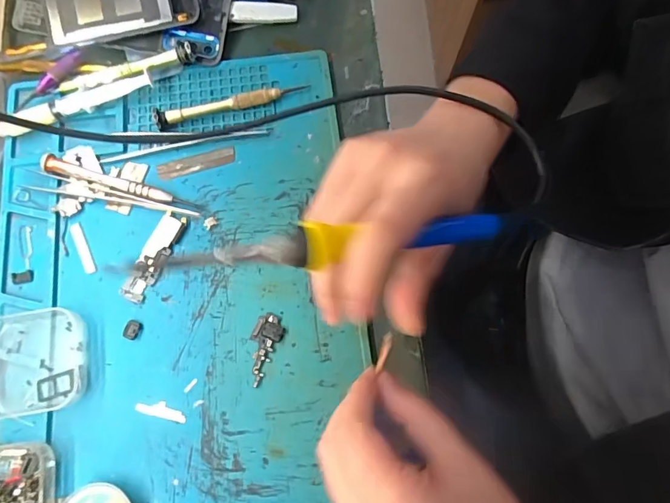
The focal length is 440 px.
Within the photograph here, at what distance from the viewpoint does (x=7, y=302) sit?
29.5cm

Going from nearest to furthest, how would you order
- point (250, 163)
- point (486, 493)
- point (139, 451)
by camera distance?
point (486, 493)
point (139, 451)
point (250, 163)

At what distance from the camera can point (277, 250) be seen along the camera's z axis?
30.4 cm

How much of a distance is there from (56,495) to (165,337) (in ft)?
0.358

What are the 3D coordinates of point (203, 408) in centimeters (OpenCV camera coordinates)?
(-8.4, 10.0, 27.9)

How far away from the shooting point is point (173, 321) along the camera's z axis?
0.295m

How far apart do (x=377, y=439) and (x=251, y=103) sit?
250 mm

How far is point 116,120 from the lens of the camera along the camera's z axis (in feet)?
1.086

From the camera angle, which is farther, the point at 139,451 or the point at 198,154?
the point at 198,154

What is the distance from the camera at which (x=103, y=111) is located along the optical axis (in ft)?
1.077

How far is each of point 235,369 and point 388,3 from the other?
178.7 cm

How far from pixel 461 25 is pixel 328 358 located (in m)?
1.183

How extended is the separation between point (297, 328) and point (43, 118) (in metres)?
0.242

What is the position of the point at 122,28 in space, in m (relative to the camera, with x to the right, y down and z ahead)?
(-0.162, -0.170, 0.332)

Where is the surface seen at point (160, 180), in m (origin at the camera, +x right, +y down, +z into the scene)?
(-0.127, -0.052, 0.317)

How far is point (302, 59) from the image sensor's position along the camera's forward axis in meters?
0.342

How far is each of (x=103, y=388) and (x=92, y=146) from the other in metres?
0.175

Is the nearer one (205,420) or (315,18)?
(205,420)

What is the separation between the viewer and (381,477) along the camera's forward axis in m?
0.183

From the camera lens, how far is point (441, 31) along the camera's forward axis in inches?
47.64

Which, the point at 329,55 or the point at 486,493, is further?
the point at 329,55

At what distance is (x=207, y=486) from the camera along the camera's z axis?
268mm

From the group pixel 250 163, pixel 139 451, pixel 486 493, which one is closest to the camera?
pixel 486 493
